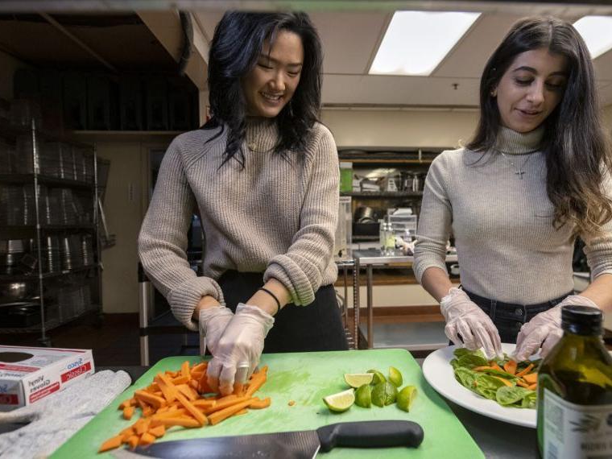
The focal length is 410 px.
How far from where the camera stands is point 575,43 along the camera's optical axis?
1008 mm

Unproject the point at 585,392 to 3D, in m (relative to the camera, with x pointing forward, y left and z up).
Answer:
(0.39, -0.27, -0.16)

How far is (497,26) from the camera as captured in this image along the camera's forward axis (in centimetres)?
286

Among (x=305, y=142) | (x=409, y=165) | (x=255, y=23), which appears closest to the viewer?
(x=255, y=23)

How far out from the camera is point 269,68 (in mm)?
1013

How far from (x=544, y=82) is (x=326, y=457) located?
3.41ft

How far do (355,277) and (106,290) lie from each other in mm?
3361

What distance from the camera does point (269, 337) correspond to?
117 cm

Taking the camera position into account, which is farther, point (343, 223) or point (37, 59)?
point (37, 59)

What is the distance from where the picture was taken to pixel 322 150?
3.76 ft

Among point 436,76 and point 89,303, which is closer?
point 436,76

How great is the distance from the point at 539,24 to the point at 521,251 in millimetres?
596

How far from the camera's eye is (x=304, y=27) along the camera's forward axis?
1.03 m

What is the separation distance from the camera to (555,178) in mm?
1084

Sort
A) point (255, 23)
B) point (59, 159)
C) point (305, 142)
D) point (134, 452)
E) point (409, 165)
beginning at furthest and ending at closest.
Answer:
point (409, 165) > point (59, 159) > point (305, 142) > point (255, 23) > point (134, 452)

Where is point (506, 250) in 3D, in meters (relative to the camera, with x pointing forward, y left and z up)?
(1.13, -0.57, -0.06)

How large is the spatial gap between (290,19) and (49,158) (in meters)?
3.93

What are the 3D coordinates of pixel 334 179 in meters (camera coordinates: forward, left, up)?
(1.14, -0.08, 0.14)

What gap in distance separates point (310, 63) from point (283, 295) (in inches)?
24.4

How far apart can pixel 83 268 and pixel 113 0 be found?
4.75m

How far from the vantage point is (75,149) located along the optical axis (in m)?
4.46

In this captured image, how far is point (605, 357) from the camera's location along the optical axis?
1.30ft

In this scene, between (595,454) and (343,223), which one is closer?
(595,454)
